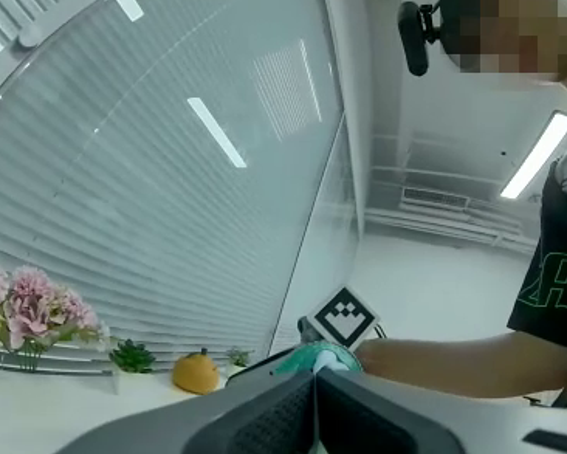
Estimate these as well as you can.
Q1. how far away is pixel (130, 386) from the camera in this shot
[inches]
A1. Estimated at 12.7 inches.

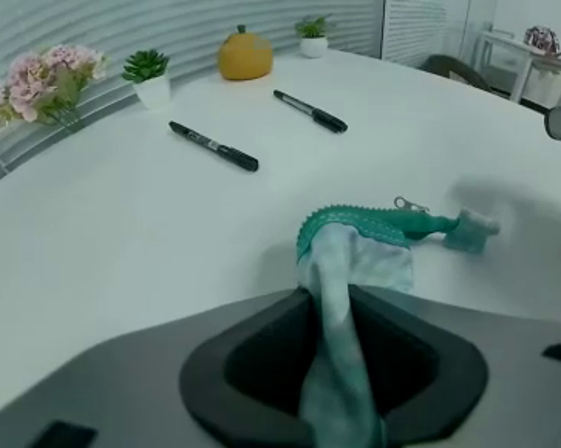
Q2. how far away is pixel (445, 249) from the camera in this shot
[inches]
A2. Estimated at 5.1 inches.

